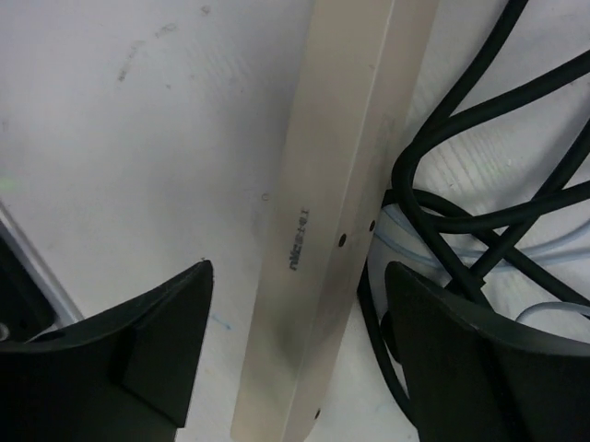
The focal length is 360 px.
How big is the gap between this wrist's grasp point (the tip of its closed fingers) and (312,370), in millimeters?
48

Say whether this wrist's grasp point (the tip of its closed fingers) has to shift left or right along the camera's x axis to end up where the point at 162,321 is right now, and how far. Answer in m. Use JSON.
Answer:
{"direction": "left", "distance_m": 0.036}

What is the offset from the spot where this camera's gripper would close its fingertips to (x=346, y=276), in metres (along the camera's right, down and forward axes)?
(0.020, 0.003, 0.005)

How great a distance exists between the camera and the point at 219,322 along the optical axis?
0.696 feet

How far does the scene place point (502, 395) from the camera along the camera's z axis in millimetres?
63

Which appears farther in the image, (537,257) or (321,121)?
(537,257)

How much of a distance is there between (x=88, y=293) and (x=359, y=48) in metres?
0.212

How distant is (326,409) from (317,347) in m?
0.082

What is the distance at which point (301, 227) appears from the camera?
0.440ft

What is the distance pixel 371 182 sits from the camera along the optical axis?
0.140m

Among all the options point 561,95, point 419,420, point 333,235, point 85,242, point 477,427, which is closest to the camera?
point 477,427

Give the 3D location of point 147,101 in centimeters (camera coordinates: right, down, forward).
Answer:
(-8.0, -6.5, 18.7)

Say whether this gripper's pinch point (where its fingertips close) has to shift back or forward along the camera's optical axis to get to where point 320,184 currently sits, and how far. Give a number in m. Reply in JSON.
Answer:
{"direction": "back", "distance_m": 0.022}

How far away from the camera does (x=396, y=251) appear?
0.593 ft

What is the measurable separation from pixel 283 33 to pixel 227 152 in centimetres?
6.2

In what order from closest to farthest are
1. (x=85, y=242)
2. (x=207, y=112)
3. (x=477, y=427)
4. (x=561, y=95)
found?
(x=477, y=427) < (x=561, y=95) < (x=207, y=112) < (x=85, y=242)

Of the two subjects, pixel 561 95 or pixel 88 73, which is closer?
pixel 561 95

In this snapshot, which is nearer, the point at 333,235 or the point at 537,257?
the point at 333,235

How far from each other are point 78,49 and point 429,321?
0.211m

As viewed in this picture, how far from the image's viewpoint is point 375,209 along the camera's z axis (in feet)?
0.517

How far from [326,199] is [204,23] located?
11.3 cm

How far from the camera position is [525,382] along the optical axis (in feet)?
0.186

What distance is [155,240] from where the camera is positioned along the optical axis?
20.6cm

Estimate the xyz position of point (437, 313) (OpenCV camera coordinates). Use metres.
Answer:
(0.035, 0.022, 0.093)

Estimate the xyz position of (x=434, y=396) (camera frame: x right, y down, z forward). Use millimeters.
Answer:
(35, 45, 96)

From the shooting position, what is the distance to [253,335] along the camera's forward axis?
155 mm

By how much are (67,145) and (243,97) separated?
10.8 centimetres
